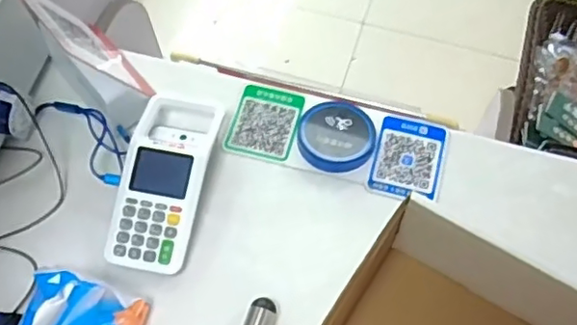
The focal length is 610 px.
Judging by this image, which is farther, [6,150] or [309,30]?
[309,30]

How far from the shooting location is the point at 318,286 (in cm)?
55.7

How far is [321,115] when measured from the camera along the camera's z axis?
2.004ft

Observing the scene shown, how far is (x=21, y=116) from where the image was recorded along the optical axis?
60.3 cm

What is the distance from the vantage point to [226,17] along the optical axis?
61.80 inches

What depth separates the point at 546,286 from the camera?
1.515ft

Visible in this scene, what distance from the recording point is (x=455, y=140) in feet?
1.979

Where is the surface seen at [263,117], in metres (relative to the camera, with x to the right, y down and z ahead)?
(-0.025, -0.046, 0.625)

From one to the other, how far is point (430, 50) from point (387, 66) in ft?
0.351

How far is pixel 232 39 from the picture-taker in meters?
1.552

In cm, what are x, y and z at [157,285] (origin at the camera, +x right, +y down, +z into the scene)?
(-11.7, 11.1, 55.0)

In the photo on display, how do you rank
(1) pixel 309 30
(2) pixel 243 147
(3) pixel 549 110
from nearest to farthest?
(2) pixel 243 147 → (3) pixel 549 110 → (1) pixel 309 30

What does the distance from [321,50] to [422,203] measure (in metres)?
1.107

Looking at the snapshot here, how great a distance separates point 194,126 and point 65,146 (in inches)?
4.91

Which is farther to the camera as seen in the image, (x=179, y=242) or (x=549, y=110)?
(x=549, y=110)

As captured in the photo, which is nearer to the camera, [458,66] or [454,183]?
[454,183]

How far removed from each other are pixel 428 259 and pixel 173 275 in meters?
0.229

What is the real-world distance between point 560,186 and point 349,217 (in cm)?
21.1

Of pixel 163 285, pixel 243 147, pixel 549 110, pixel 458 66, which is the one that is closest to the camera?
pixel 163 285

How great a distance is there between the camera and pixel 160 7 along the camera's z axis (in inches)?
61.50

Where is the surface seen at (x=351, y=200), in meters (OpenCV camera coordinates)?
(0.061, 0.037, 0.592)

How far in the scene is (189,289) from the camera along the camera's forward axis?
1.811 ft

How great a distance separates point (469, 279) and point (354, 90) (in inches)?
39.21
